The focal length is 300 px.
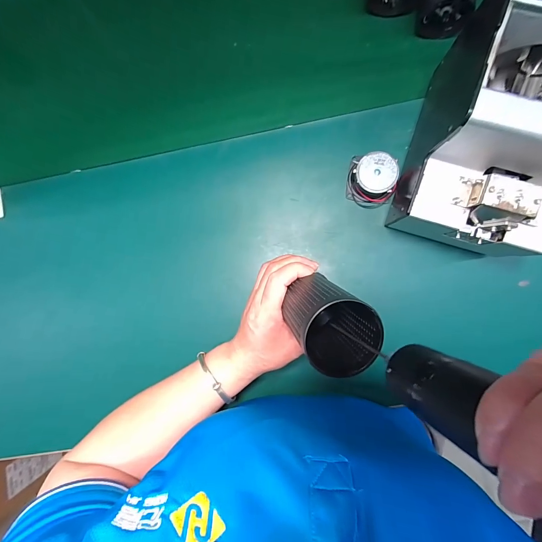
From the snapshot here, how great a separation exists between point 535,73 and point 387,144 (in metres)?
0.130

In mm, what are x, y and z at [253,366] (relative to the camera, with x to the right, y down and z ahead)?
(-17, 92, 292)

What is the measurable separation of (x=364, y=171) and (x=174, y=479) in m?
0.316

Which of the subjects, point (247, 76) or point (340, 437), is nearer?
point (340, 437)

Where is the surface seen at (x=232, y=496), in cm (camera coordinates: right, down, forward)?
(-2.4, 14.0, 18.8)

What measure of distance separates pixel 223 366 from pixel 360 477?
0.152 meters

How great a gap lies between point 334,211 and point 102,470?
34.1 centimetres

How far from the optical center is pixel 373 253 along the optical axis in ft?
1.164

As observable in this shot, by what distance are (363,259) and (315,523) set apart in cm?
25.6

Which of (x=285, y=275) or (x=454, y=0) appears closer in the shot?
(x=285, y=275)

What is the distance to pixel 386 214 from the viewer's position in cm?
34.8

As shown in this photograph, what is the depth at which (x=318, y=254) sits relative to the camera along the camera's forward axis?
1.187ft

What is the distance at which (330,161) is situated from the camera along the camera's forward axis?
356mm

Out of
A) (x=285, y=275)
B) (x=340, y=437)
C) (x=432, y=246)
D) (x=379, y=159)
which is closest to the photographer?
(x=340, y=437)

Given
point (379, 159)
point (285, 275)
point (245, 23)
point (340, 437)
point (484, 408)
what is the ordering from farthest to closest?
point (245, 23)
point (379, 159)
point (285, 275)
point (340, 437)
point (484, 408)

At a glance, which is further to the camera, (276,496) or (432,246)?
(432,246)

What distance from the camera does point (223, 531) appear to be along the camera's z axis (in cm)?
17.2

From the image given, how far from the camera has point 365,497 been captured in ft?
0.595

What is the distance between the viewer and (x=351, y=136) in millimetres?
352

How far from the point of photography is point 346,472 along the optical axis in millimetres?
198

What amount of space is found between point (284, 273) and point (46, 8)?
0.699 m

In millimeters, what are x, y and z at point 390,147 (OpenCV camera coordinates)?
(136, -140, 347)

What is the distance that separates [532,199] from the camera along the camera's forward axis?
0.240 metres
